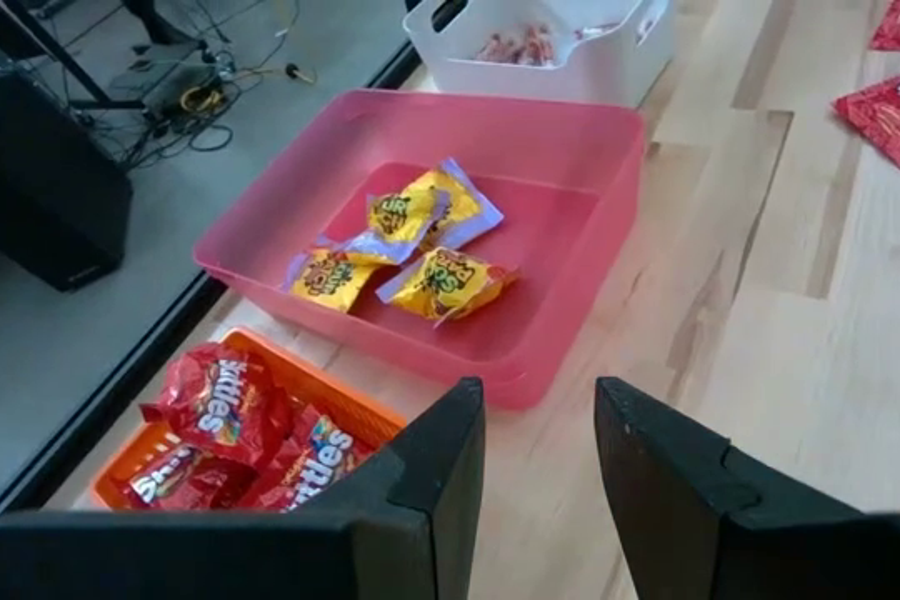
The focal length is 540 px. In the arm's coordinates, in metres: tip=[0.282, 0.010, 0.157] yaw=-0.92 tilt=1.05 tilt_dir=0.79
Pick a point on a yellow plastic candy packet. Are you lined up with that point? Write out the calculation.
Yellow plastic candy packet: at (450, 282)
Spot straight below the gripper: (606, 582)
Error right in the image ≈ -0.068 m
Error up in the image ≈ 0.158 m
Image right, in the arm's axes = (cos(yaw), sin(yaw)) = (cos(-0.92), sin(-0.92)) = (0.606, -0.796)
Image up, in the arm's axes = (-sin(yaw), cos(yaw)) = (0.796, 0.606)
Move = error right × image right + error up × image up = -0.068 × (0.606, -0.796) + 0.158 × (0.796, 0.606) = (0.085, 0.150) m
Target = tip + move = (0.282, 0.010) + (0.085, 0.150) = (0.367, 0.160) m
Length of the move = √(0.085² + 0.150²) = 0.172 m
Lined up (within 0.02 m)? 0.172 ≥ 0.02, so no
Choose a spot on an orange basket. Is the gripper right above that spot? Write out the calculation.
Orange basket: at (374, 424)
Spot straight below the gripper: (606, 582)
Error right in the image ≈ -0.103 m
Error up in the image ≈ 0.068 m
Image right, in the arm's axes = (cos(yaw), sin(yaw)) = (cos(-0.92), sin(-0.92)) = (0.606, -0.796)
Image up, in the arm's axes = (-sin(yaw), cos(yaw)) = (0.796, 0.606)
Move = error right × image right + error up × image up = -0.103 × (0.606, -0.796) + 0.068 × (0.796, 0.606) = (-0.008, 0.123) m
Target = tip + move = (0.282, 0.010) + (-0.008, 0.123) = (0.274, 0.133) m
Length of the move = √((-0.008)² + 0.123²) = 0.123 m
Lined up (within 0.02 m)? 0.123 ≥ 0.02, so no
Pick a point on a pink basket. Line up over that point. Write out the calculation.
Pink basket: at (547, 155)
Spot straight below the gripper: (606, 582)
Error right in the image ≈ -0.003 m
Error up in the image ≈ 0.261 m
Image right, in the arm's axes = (cos(yaw), sin(yaw)) = (cos(-0.92), sin(-0.92)) = (0.606, -0.796)
Image up, in the arm's axes = (-sin(yaw), cos(yaw)) = (0.796, 0.606)
Move = error right × image right + error up × image up = -0.003 × (0.606, -0.796) + 0.261 × (0.796, 0.606) = (0.206, 0.161) m
Target = tip + move = (0.282, 0.010) + (0.206, 0.161) = (0.488, 0.171) m
Length of the move = √(0.206² + 0.161²) = 0.261 m
Lined up to begin with (within 0.02 m)? 0.261 ≥ 0.02, so no
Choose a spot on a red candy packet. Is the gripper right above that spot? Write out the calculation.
Red candy packet: at (222, 405)
Spot straight below the gripper: (606, 582)
Error right in the image ≈ -0.173 m
Error up in the image ≈ 0.074 m
Image right, in the arm's axes = (cos(yaw), sin(yaw)) = (cos(-0.92), sin(-0.92)) = (0.606, -0.796)
Image up, in the arm's axes = (-sin(yaw), cos(yaw)) = (0.796, 0.606)
Move = error right × image right + error up × image up = -0.173 × (0.606, -0.796) + 0.074 × (0.796, 0.606) = (-0.046, 0.183) m
Target = tip + move = (0.282, 0.010) + (-0.046, 0.183) = (0.236, 0.193) m
Length of the move = √((-0.046)² + 0.183²) = 0.189 m
Lined up (within 0.02 m)? 0.189 ≥ 0.02, so no
